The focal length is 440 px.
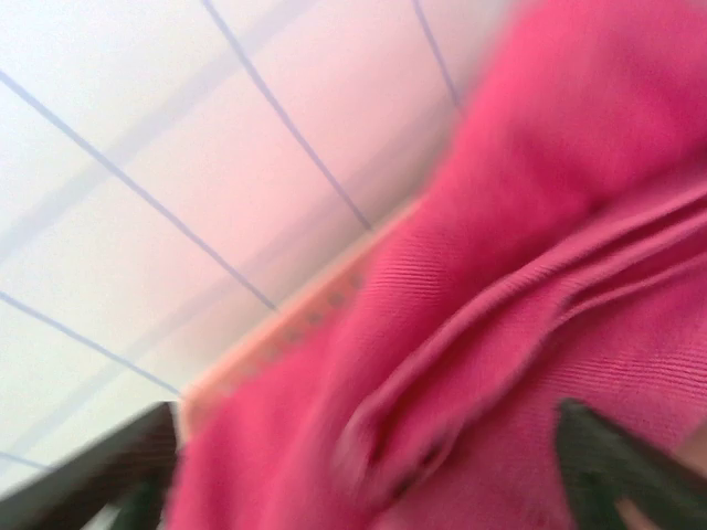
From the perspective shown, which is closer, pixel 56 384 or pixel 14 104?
pixel 14 104

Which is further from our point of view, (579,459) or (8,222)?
(8,222)

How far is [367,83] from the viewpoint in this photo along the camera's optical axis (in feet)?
0.659

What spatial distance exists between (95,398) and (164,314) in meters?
0.059

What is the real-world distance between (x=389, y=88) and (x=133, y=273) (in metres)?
0.148

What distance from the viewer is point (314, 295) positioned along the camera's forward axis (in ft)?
0.726

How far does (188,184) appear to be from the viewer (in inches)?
7.45

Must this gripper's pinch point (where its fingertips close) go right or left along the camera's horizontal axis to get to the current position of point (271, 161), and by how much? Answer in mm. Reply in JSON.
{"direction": "left", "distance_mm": 42}

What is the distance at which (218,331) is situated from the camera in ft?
0.769

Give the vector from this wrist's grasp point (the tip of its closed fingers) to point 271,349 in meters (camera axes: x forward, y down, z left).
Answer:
(0.125, 0.007, 0.046)

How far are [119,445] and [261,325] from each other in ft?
0.562

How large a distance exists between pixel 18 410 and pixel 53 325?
5.2cm

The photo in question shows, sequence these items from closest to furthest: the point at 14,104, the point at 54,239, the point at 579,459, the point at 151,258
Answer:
the point at 579,459, the point at 14,104, the point at 54,239, the point at 151,258

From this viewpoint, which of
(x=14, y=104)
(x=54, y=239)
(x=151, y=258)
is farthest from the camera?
(x=151, y=258)

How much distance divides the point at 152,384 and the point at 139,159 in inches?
4.90

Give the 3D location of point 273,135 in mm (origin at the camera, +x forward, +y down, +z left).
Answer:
(195, -59, 38)

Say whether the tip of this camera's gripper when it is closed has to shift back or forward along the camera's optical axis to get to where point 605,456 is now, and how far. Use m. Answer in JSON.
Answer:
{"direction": "back", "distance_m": 0.020}

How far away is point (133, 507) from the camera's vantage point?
0.081 m

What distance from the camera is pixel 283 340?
8.70 inches

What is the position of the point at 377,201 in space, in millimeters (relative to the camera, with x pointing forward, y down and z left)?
(236, -35, -10)

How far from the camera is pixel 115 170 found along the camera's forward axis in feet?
0.571

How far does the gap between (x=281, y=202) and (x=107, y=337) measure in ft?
0.349

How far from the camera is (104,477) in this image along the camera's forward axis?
69 millimetres

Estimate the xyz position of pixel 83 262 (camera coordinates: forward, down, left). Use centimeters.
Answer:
(18.6, -0.2, 11.9)

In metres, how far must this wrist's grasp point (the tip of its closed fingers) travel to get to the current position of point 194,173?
0.140

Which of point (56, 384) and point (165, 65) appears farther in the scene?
point (56, 384)

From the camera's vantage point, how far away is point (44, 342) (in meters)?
0.197
